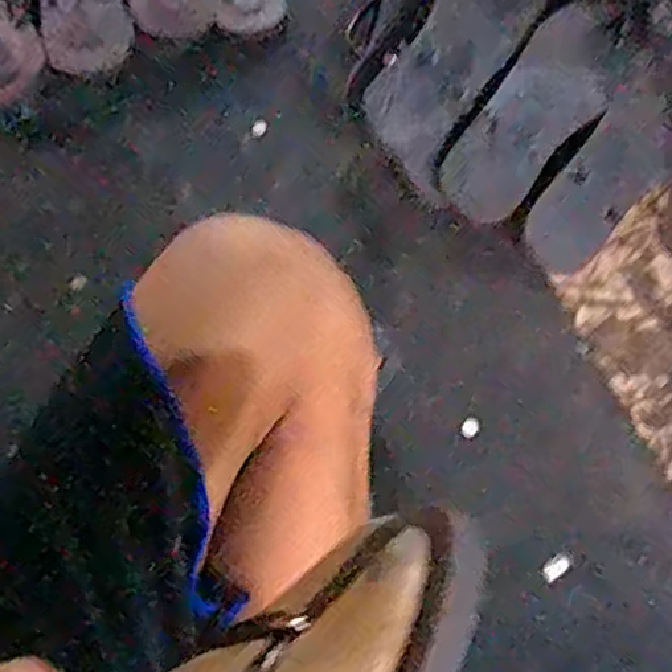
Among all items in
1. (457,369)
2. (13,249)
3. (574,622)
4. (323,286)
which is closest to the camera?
(323,286)

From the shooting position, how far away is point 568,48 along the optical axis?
24.93 inches

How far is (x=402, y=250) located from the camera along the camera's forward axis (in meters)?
0.631

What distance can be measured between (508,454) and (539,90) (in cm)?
30.2

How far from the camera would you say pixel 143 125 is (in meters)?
0.694

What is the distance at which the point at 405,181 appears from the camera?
639 mm

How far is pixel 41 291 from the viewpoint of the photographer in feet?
2.156

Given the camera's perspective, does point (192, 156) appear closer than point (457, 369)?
No

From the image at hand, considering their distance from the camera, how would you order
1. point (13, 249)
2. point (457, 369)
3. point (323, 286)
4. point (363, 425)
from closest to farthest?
1. point (323, 286)
2. point (363, 425)
3. point (457, 369)
4. point (13, 249)

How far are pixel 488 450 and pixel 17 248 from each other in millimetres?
430

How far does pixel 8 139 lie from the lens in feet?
2.307

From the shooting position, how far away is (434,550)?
0.234 meters

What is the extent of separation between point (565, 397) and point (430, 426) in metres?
0.112

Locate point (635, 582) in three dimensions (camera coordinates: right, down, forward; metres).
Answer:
(0.223, 0.183, 0.544)

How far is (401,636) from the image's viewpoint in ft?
0.725

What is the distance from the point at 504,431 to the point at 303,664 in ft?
1.275

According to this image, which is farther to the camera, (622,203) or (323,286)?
(622,203)

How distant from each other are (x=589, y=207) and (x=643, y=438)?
0.201 metres

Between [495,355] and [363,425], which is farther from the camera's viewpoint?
[495,355]

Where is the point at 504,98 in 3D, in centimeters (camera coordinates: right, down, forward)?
(14.1, -19.7, 63.3)

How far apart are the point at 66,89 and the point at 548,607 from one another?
0.596 meters

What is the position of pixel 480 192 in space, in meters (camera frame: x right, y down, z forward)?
(0.121, -0.119, 0.631)

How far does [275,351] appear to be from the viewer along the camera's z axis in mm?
390
